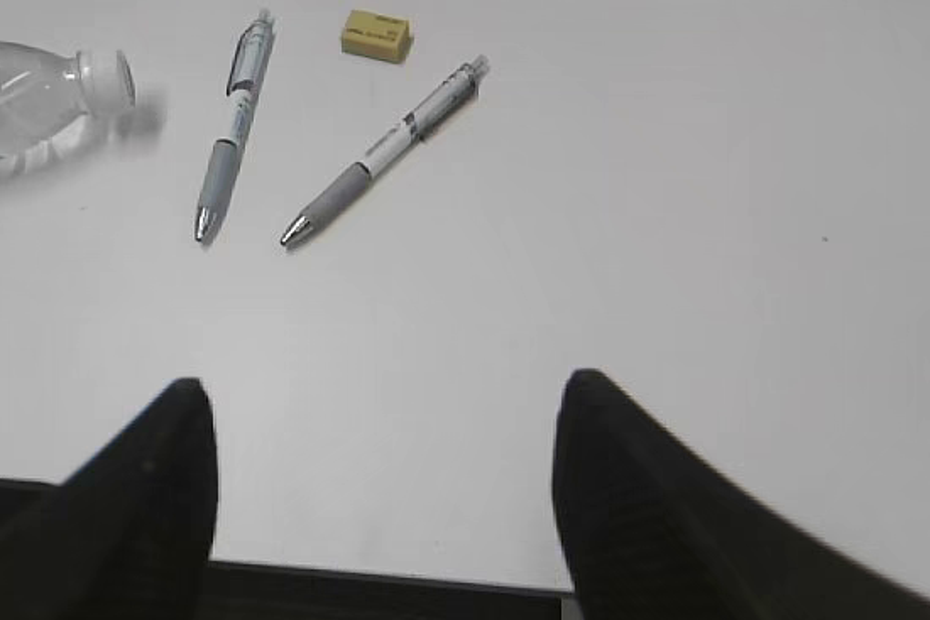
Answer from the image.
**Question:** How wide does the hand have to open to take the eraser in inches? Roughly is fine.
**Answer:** roughly 1 inch

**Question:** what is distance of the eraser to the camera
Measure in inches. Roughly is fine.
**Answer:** roughly 17 inches

